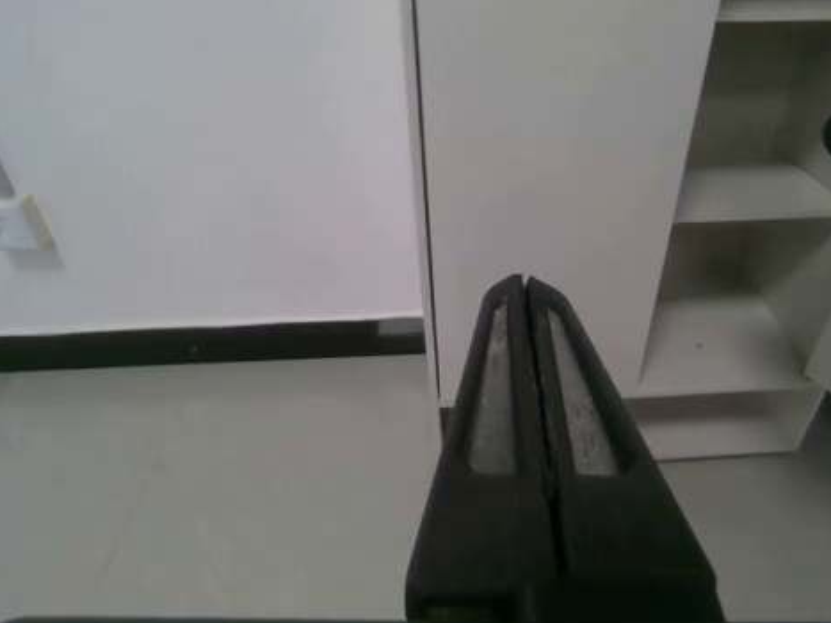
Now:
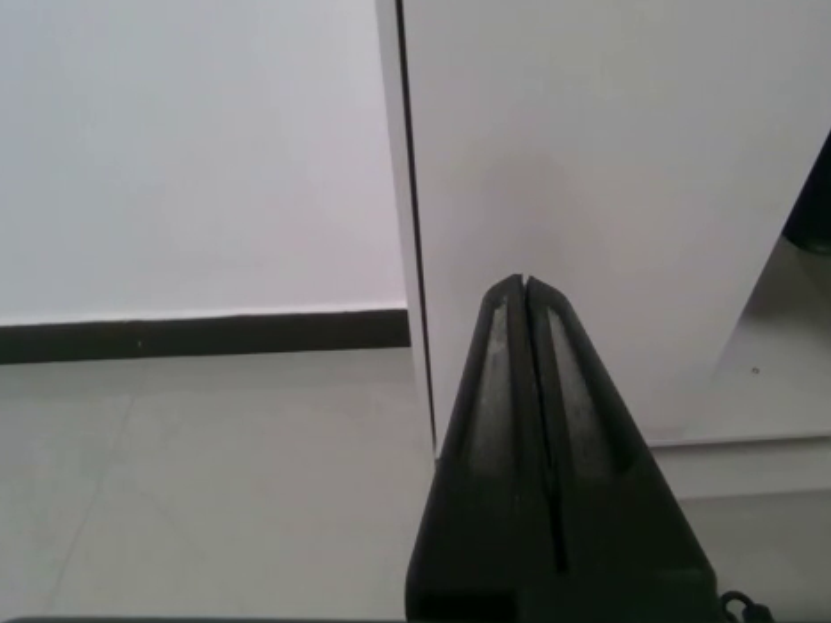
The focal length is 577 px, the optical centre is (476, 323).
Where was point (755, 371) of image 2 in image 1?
[694, 344]
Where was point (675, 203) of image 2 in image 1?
[602, 182]
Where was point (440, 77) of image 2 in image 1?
[450, 98]
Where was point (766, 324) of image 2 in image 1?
[702, 312]
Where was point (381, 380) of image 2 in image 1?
[396, 374]
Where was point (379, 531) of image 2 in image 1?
[397, 485]
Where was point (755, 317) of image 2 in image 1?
[693, 307]
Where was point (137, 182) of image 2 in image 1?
[213, 209]
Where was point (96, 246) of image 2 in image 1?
[174, 262]
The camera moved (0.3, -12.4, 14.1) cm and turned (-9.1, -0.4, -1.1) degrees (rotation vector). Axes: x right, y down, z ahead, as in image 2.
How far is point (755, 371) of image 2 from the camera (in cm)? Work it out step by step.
Same point in image 1: (694, 344)
Lens distortion: small
Without the rotation = (694, 344) rotated by (9.1, 0.4, 1.1) degrees = (700, 256)
Disparity in y = 256 - 371 = -115 px
Pixels from centre = 256 - 323 = -67 px
Depth = (focal length · move down - pixels from centre · move ahead) / disparity = (577 · (-12.4) - (-67) · 14.1) / (-115) = (-7154.8 - (-944.7)) / (-115) = -6210.1 / (-115) = 54.0 cm
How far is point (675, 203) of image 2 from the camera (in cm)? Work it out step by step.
Same point in image 1: (602, 182)
Lens distortion: small
Without the rotation = (602, 182) rotated by (9.1, 0.4, 1.1) degrees = (617, 82)
Disparity in y = 82 - 203 = -121 px
Pixels from centre = 82 - 323 = -241 px
Depth = (focal length · move down - pixels from centre · move ahead) / disparity = (577 · (-12.4) - (-241) · 14.1) / (-121) = (-7154.8 - (-3398.1)) / (-121) = -3756.7 / (-121) = 31.0 cm
